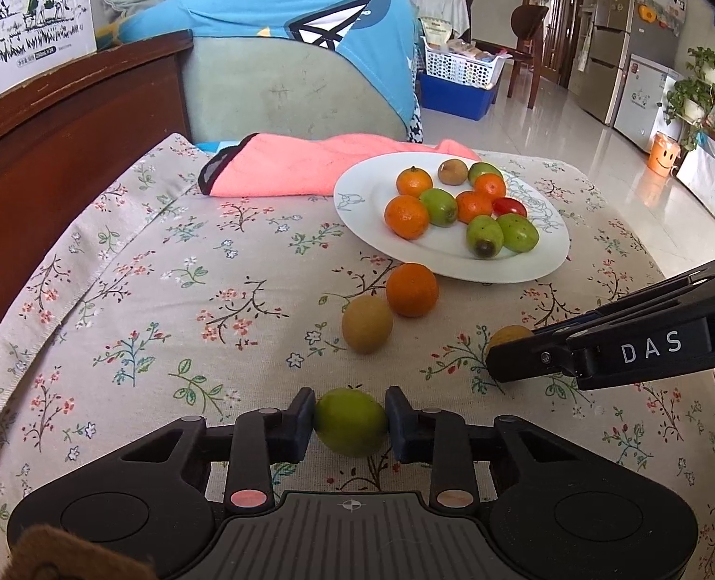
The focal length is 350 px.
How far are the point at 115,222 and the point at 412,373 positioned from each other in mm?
290

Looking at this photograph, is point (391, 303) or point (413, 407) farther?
point (391, 303)

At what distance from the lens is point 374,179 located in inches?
12.44

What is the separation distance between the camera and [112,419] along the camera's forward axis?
5.92 inches

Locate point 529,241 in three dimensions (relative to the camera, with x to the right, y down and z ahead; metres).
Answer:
(0.127, -0.037, 0.239)

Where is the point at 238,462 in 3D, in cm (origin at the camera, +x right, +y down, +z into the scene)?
(-2.7, 3.9, 7.0)

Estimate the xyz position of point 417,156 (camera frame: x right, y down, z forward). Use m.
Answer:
(0.063, -0.141, 0.350)

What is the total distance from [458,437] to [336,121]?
1.466ft

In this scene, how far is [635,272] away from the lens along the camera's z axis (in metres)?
0.260

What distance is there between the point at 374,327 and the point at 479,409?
0.227 ft

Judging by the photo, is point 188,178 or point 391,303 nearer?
point 391,303

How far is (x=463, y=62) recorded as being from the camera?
139.8 centimetres

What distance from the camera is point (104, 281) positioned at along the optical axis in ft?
0.765

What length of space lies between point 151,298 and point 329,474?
0.553 feet

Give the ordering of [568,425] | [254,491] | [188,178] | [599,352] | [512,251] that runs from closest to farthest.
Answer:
1. [254,491]
2. [599,352]
3. [568,425]
4. [512,251]
5. [188,178]

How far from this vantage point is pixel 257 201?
1.009ft

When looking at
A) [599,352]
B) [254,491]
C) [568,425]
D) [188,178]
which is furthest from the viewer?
[188,178]

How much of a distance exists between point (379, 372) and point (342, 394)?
0.052 m

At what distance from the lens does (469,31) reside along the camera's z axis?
6.408ft

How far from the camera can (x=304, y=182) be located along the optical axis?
0.309 m

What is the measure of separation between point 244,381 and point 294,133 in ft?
1.270

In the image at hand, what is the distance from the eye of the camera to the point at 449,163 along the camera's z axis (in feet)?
1.033

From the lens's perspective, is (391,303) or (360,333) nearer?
(360,333)
